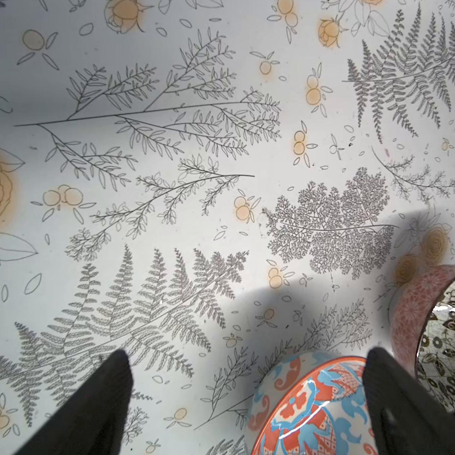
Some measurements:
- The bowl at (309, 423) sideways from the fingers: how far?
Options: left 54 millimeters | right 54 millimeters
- right 54 millimeters
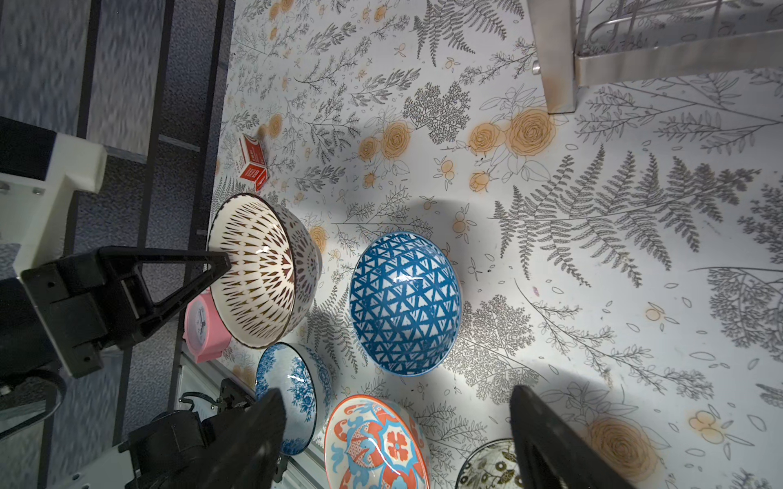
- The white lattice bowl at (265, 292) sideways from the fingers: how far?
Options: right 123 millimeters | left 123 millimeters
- left 123 millimeters
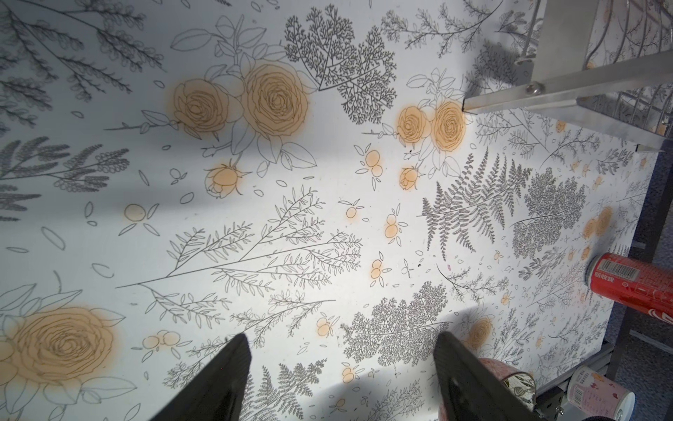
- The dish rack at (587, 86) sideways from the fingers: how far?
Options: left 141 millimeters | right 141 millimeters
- right 141 millimeters
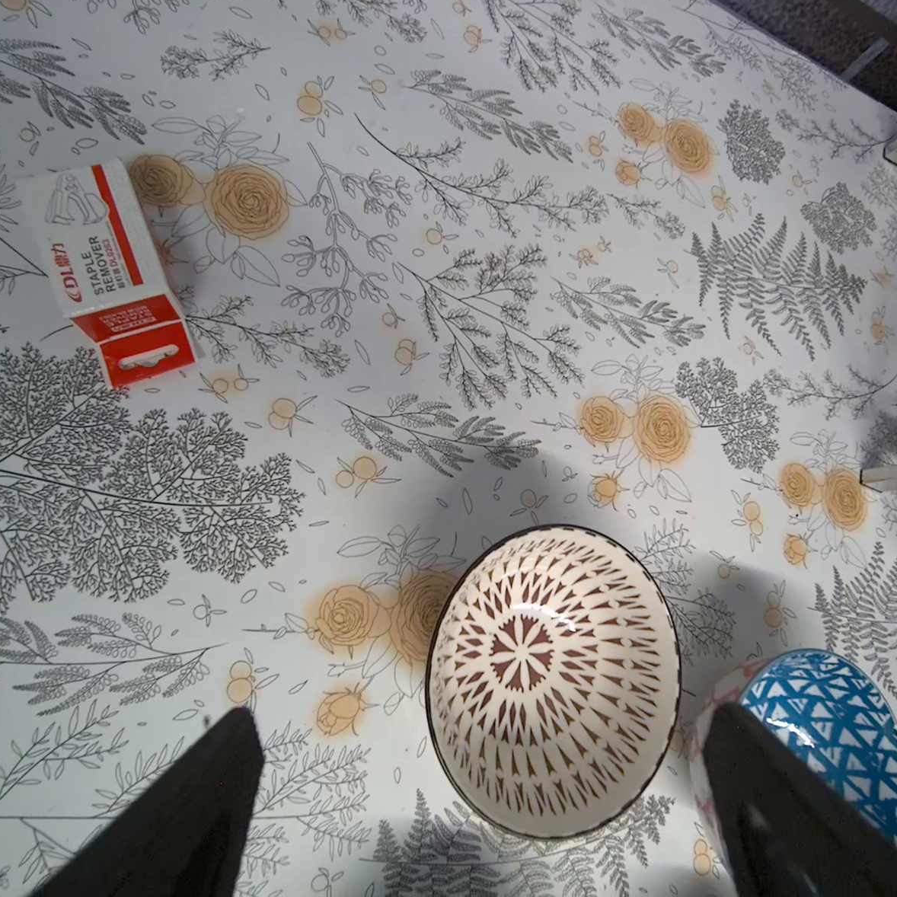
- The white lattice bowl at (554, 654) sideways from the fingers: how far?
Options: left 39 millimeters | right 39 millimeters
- right 39 millimeters
